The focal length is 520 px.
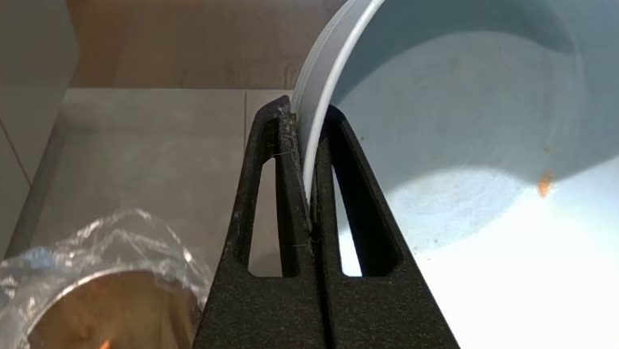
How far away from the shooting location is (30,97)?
780 millimetres

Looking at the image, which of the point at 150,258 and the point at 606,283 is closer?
the point at 606,283

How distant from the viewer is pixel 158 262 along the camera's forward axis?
53.8 centimetres

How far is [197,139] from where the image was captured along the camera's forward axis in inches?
40.44

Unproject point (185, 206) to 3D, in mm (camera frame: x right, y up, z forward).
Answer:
(-224, -57, 925)

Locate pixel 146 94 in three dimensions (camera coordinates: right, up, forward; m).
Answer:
(-0.353, 0.170, 1.088)

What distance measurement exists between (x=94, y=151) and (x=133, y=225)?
492 millimetres

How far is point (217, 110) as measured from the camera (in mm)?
1085

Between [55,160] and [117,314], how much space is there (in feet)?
1.658

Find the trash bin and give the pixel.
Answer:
(84, 330)

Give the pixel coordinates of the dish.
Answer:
[542, 168]

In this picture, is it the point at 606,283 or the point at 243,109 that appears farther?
the point at 243,109

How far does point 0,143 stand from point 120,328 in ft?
1.059

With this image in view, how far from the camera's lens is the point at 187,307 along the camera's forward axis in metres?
0.523

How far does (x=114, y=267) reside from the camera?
1.726 feet

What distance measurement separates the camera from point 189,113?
42.09 inches

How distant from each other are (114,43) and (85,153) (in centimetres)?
33.9

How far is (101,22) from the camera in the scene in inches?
48.03

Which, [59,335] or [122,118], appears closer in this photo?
[59,335]
